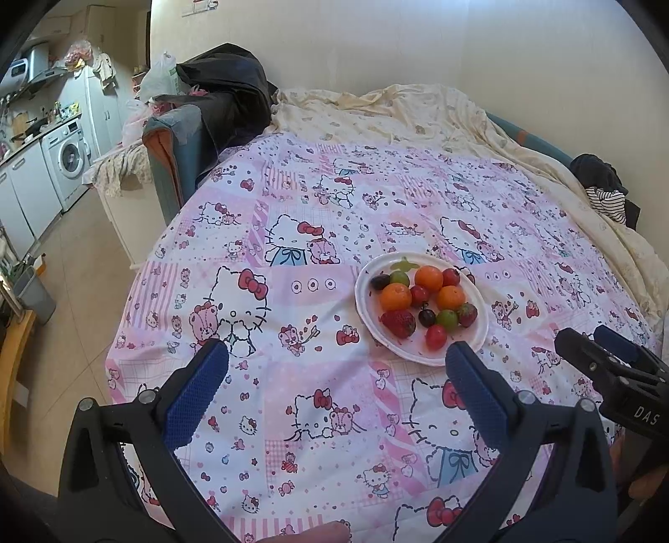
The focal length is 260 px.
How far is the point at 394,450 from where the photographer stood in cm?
20.1

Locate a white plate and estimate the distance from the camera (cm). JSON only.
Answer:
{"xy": [364, 293], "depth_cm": 34.3}

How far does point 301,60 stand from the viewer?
114.9 centimetres

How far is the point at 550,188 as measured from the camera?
2.254 ft

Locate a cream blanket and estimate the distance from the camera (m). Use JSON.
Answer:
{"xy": [418, 113], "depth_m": 1.185}

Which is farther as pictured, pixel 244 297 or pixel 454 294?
pixel 454 294

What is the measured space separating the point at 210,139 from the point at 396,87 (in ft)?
3.889

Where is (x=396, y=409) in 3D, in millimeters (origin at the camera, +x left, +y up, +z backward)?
(-64, -152, -242)

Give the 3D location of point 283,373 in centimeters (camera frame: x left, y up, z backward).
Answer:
(5.5, -10.9, -24.6)

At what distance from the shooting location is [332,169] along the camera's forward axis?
24.65 inches

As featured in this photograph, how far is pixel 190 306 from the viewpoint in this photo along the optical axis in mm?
282

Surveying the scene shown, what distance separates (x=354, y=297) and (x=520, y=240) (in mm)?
432

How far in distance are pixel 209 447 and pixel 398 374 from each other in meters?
0.217

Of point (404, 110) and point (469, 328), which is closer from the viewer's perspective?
point (469, 328)

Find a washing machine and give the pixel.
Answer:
(67, 163)

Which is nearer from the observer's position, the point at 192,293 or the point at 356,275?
the point at 192,293

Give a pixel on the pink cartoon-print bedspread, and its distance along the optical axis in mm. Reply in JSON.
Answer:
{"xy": [318, 226], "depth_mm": 443}

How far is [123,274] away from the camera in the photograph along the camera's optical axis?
2.660 ft

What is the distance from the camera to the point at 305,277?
0.349 m

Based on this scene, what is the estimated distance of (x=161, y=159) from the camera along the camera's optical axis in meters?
0.373

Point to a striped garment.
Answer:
(606, 201)

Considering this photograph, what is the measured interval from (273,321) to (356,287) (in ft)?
0.376
